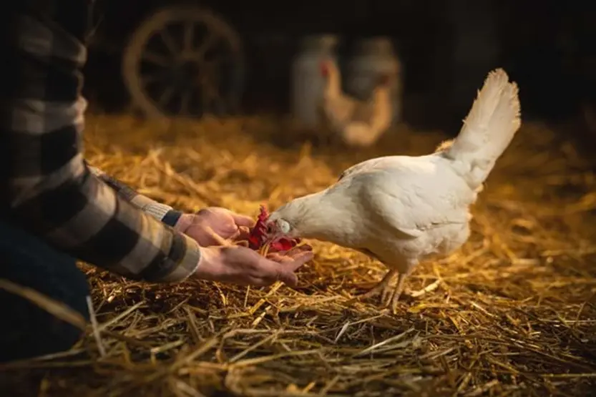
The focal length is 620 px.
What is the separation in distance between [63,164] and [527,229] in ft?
7.87

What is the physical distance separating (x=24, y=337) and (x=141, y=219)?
1.14 feet

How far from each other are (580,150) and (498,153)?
7.47ft

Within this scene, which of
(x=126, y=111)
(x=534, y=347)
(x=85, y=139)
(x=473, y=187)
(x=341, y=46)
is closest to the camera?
(x=534, y=347)

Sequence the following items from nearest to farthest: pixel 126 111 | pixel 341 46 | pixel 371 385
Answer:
pixel 371 385
pixel 126 111
pixel 341 46

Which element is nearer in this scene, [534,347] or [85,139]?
[534,347]

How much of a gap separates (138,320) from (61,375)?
1.00 ft

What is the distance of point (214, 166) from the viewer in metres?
3.16

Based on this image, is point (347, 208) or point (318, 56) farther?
point (318, 56)

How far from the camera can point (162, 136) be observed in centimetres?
398

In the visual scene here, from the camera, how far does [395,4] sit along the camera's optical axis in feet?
18.3

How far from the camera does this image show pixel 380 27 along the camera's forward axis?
565 cm

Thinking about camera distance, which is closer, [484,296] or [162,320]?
[162,320]

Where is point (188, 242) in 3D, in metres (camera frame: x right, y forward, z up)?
(-0.26, 1.49, -0.11)

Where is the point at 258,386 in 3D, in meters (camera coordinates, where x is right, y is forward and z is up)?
(-0.09, 1.37, -0.41)

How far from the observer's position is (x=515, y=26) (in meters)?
5.13

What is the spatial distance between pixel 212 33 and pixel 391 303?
3.34 meters

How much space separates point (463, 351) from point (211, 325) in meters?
0.68

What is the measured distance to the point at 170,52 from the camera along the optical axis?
5.06m

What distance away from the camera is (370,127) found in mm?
4344

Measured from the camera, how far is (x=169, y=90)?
478 centimetres

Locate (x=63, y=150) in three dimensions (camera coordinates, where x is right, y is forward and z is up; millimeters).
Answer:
(-483, 1281, 99)

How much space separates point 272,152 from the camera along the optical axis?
13.0ft
